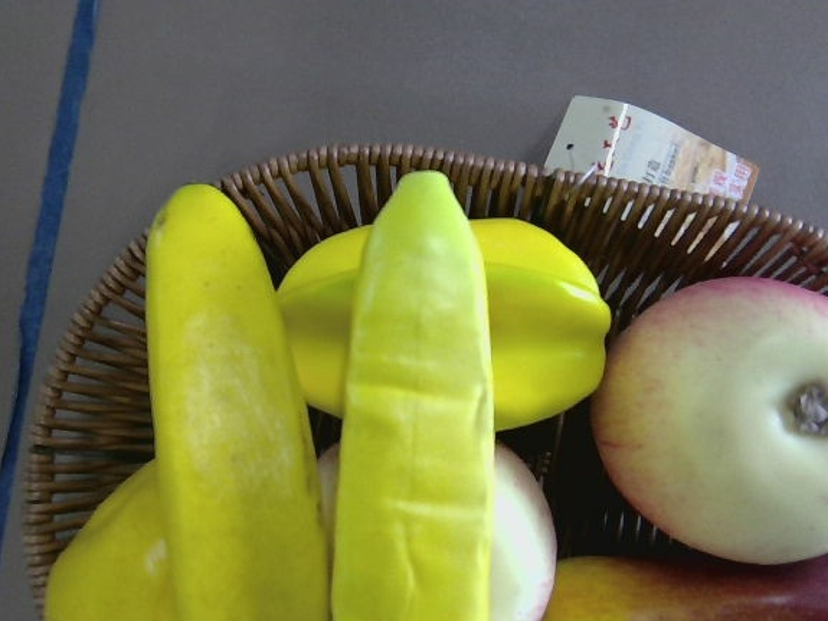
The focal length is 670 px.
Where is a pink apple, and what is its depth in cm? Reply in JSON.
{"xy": [710, 402], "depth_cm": 16.9}
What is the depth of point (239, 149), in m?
0.258
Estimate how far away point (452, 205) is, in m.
0.144
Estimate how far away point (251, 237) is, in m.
0.184
